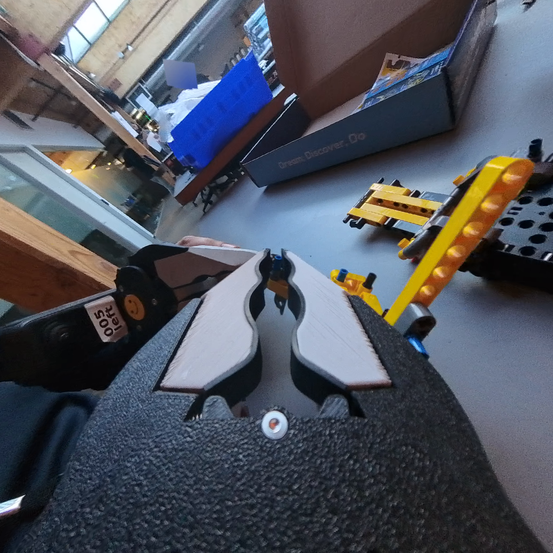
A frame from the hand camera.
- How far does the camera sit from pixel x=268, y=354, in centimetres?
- 21.1 cm.
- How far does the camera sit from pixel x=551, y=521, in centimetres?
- 8.3 cm.
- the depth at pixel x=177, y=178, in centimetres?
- 97.4 cm.
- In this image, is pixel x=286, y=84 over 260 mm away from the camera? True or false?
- True.
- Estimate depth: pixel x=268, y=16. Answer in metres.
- 0.446 m.
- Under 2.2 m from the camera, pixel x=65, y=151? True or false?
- False.
